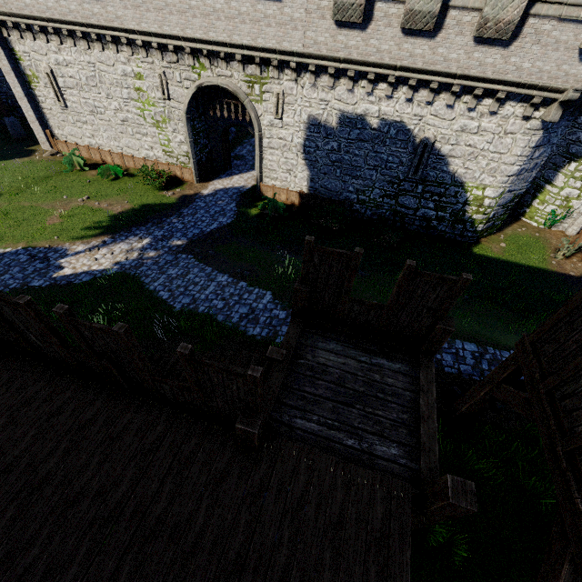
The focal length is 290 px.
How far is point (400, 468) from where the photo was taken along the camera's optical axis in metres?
4.97

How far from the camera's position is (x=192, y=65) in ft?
53.7

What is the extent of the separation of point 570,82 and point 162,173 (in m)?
22.7

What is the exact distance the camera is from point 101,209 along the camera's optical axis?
18484 mm

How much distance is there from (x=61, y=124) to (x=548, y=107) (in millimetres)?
30620

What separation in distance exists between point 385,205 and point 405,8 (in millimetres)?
9241

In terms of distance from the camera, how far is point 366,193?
61.2 feet

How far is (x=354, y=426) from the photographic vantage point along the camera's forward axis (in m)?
5.42

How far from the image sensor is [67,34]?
1709 centimetres

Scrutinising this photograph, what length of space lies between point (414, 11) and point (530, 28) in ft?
15.2

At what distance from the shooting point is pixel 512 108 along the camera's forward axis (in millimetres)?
13805

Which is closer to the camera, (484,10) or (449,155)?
(484,10)

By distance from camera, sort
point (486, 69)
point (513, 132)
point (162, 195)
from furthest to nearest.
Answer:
1. point (162, 195)
2. point (513, 132)
3. point (486, 69)

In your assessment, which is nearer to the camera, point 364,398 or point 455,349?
point 364,398

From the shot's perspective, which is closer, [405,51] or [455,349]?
[455,349]

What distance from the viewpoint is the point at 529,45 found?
11.9m

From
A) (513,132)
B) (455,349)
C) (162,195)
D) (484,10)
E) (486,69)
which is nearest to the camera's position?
(455,349)

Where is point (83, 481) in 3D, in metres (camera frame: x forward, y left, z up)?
(4.46, 3.19, -2.92)

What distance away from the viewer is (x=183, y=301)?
1295 cm

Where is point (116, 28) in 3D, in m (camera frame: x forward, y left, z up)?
(16.00, 9.57, 14.43)

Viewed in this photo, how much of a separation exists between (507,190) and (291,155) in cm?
1275

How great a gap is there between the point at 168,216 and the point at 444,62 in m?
16.6

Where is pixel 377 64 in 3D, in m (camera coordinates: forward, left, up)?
(13.76, -4.11, 10.73)
